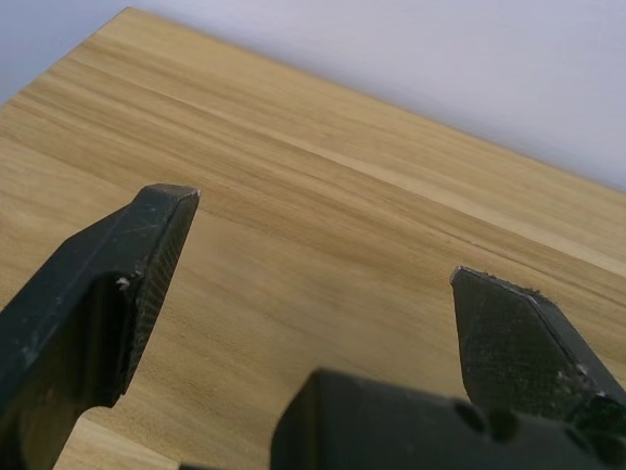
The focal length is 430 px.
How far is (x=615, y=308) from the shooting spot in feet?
0.62

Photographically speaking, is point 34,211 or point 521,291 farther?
point 34,211

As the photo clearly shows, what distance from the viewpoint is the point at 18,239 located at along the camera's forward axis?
148 millimetres

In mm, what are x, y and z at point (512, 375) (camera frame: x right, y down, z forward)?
(38, 26, 81)

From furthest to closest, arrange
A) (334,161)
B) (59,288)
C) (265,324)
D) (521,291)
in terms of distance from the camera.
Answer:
(334,161) > (265,324) > (521,291) > (59,288)

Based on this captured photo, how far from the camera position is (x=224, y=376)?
0.14 m

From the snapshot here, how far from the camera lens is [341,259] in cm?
17.7

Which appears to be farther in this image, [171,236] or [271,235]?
[271,235]

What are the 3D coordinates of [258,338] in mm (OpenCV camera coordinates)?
(-19, 36, 149)

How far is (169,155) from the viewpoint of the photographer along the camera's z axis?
188 millimetres

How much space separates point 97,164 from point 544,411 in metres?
0.18

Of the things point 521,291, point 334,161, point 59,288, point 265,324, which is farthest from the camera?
point 334,161

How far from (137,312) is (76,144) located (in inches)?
5.78

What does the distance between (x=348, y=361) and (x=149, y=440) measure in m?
0.07

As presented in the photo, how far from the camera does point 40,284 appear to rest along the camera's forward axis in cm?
6.1

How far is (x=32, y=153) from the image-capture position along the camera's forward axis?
0.17 meters

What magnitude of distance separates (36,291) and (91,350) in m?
0.01

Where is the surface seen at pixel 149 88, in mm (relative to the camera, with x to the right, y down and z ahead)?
(-84, -75, 215)

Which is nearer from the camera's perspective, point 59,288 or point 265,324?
point 59,288

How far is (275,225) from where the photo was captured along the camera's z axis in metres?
0.18

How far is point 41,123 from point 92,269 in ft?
0.53

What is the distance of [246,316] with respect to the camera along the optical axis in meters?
0.15
